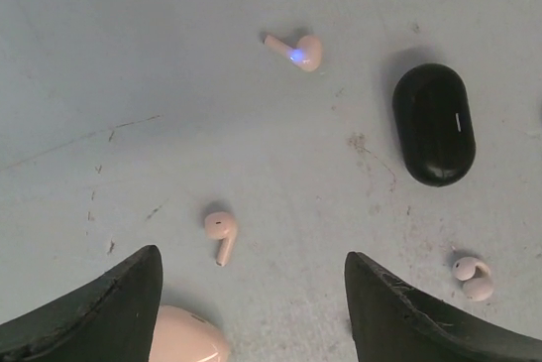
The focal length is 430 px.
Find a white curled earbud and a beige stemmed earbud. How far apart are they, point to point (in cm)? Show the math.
White curled earbud: at (479, 287), depth ~ 25.5 cm
Beige stemmed earbud: at (222, 225), depth ~ 23.7 cm
Difference in the image plane ~ 15.7 cm
Depth difference = 25.5 - 23.7 = 1.8 cm
Straight-line distance = sqrt(difference in the image plane**2 + depth difference**2) = sqrt(15.7**2 + 1.8**2) = 15.8 cm
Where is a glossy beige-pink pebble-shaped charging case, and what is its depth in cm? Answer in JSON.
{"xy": [189, 347], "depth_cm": 23.2}
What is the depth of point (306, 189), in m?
0.246
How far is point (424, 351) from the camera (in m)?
0.081
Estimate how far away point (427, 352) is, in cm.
7.9
